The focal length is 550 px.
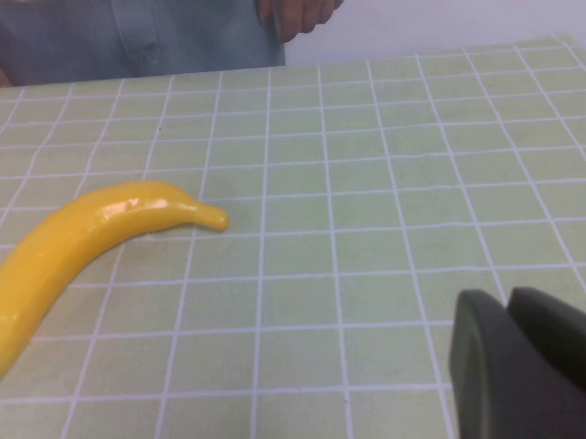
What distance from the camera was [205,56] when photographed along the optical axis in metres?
0.650

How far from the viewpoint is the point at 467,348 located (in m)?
0.108

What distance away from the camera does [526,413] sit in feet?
0.229

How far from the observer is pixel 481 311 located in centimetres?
10.4

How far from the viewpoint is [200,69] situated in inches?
25.91

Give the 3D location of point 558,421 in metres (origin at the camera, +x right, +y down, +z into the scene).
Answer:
(0.032, 0.023, 0.068)

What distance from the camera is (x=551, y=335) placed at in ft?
0.312

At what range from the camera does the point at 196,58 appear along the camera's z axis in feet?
2.133

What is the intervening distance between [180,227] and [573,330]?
14.73 inches

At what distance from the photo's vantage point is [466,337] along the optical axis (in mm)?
110

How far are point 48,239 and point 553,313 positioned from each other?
35.1cm

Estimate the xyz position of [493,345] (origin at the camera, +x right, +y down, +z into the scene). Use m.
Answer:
(0.033, 0.019, 0.091)

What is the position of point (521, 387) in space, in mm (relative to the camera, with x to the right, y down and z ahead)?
(32, 22, 78)

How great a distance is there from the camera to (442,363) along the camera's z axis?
0.335 meters
